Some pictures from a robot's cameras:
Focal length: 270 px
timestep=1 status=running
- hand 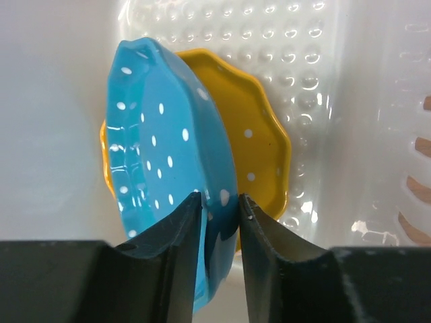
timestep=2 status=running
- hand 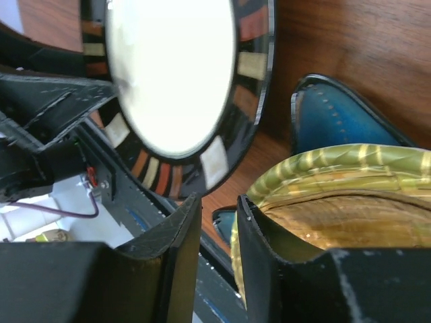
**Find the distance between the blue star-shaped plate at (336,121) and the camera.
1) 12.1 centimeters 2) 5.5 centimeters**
1) 12.1 centimeters

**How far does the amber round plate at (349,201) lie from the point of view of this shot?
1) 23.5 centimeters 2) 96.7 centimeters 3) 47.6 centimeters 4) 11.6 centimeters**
4) 11.6 centimeters

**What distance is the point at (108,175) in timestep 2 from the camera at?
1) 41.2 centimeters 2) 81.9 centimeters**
1) 41.2 centimeters

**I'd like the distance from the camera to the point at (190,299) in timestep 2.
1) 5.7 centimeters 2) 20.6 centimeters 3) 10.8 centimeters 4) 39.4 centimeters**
3) 10.8 centimeters

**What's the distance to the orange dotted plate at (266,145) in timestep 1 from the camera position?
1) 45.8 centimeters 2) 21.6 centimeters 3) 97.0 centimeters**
2) 21.6 centimeters

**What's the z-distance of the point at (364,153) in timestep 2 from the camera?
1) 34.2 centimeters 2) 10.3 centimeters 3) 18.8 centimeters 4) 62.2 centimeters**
2) 10.3 centimeters

